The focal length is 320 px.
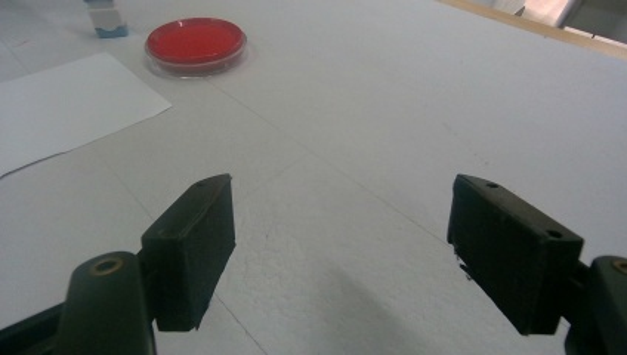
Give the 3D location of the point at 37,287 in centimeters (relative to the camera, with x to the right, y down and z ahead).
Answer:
(-11.4, 4.6, 13.2)

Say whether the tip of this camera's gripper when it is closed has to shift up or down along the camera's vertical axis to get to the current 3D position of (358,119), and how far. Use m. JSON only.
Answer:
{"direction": "up", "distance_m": 0.046}

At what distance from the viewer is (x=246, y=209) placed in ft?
0.539

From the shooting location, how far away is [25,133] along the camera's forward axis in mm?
195

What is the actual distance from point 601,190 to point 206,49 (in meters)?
0.279

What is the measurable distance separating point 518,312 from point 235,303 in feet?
0.329

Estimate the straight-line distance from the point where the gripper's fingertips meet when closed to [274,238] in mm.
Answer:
54

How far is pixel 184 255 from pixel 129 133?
0.164 meters

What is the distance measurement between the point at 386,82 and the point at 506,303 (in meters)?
0.206

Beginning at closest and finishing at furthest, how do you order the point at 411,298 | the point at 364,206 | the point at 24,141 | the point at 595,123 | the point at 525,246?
1. the point at 525,246
2. the point at 411,298
3. the point at 364,206
4. the point at 24,141
5. the point at 595,123

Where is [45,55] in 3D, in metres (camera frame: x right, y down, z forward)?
(-0.217, -0.099, 0.259)

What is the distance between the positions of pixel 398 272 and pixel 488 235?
2.74 inches

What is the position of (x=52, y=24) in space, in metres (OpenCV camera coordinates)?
(-0.243, -0.142, 0.298)

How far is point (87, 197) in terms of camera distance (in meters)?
0.164

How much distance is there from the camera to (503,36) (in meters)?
0.320

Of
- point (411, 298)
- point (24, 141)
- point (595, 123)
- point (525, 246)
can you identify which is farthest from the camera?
point (595, 123)

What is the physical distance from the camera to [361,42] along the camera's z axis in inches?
11.71

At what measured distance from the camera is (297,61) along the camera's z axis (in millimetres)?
268

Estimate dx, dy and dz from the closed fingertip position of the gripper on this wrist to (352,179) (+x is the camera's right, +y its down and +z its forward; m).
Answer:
(0.013, -0.005, 0.069)

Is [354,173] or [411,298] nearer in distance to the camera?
[411,298]

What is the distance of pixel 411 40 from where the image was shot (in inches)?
11.94

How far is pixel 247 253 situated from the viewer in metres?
0.147

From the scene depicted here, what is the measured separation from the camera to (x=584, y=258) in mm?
150

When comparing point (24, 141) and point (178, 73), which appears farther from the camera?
point (178, 73)

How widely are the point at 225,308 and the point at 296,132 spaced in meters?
0.115

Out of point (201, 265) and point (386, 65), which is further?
point (386, 65)

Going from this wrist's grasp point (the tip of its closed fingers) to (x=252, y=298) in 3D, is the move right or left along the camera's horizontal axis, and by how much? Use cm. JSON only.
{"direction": "left", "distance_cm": 3.4}
